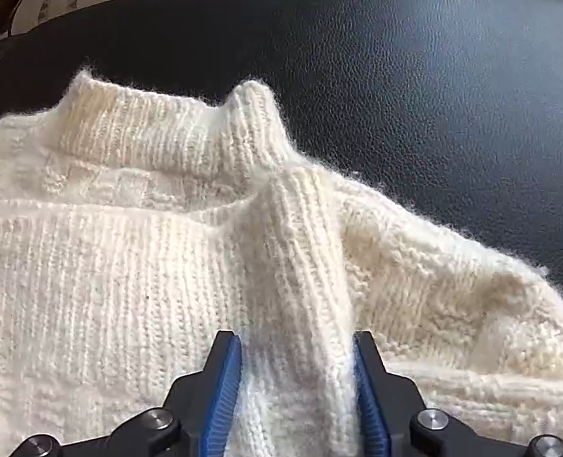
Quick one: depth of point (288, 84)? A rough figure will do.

20 centimetres.

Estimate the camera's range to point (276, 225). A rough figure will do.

13 centimetres.

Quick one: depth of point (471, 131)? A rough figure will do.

16 centimetres.

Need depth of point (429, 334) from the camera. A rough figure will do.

13 centimetres.

